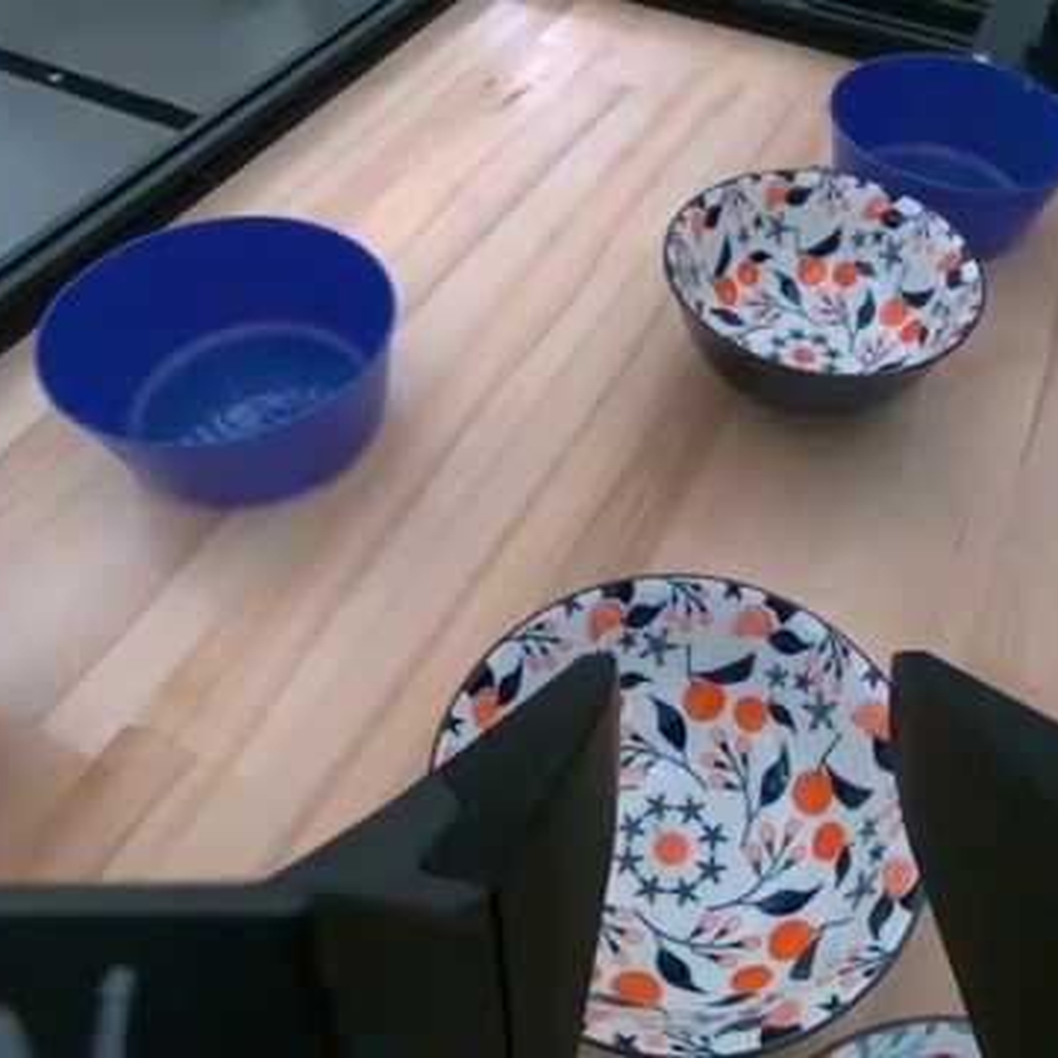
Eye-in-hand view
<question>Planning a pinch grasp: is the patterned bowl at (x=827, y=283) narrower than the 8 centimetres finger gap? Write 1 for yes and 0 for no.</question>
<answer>0</answer>
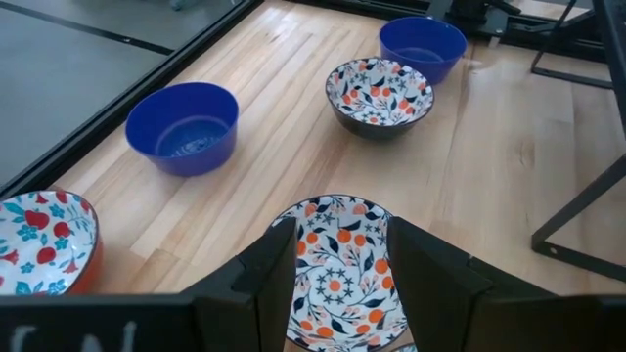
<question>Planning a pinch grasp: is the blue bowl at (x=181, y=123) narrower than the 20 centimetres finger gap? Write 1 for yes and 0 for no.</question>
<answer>1</answer>
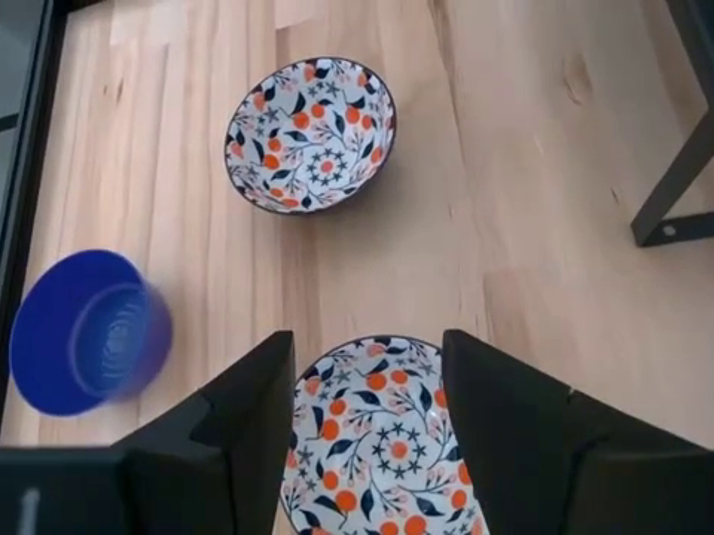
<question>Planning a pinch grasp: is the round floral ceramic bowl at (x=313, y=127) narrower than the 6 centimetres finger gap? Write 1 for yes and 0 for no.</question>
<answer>0</answer>
